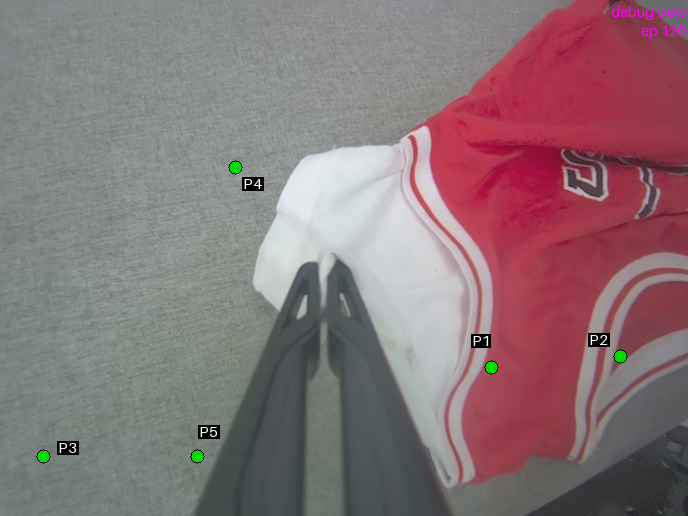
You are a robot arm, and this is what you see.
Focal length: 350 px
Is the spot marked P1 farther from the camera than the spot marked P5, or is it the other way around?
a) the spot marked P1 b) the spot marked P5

a

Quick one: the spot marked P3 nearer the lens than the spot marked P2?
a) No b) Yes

b

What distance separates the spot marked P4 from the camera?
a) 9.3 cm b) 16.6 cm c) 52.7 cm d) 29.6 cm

b

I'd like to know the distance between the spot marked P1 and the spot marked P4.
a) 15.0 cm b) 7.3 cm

a

